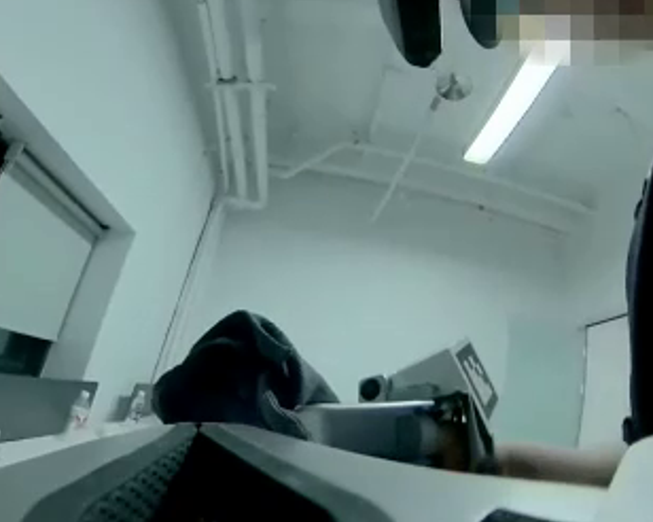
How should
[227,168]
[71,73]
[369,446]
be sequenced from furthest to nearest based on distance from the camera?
1. [227,168]
2. [71,73]
3. [369,446]

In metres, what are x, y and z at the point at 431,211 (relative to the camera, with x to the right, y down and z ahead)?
(1.022, -0.473, 3.278)

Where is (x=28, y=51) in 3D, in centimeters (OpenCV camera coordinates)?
(-75.6, -62.6, 53.8)

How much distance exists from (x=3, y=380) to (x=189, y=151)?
5.809 ft

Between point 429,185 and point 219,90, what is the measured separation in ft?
7.196

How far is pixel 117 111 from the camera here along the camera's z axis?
1044 mm

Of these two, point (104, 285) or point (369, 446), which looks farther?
point (104, 285)

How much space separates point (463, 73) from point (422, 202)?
1723 millimetres

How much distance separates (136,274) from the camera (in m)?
1.471

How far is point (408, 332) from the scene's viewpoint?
2.816 m

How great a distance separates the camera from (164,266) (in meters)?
1.858

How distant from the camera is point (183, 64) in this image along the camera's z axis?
1571 millimetres

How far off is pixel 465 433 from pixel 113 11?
1.524 m

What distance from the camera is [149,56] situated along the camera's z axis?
3.936 feet

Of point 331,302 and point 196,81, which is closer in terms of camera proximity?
point 196,81

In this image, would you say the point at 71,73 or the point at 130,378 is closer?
the point at 71,73

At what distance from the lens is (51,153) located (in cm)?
79.1

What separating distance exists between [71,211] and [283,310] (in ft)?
6.053

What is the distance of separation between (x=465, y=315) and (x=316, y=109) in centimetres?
220.0

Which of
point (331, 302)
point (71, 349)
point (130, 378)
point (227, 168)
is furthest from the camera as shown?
point (331, 302)

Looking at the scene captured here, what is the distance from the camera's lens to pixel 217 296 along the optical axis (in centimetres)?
255.1

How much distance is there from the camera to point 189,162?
1.978 meters

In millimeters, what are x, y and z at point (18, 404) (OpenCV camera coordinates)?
(-922, 475, 630)
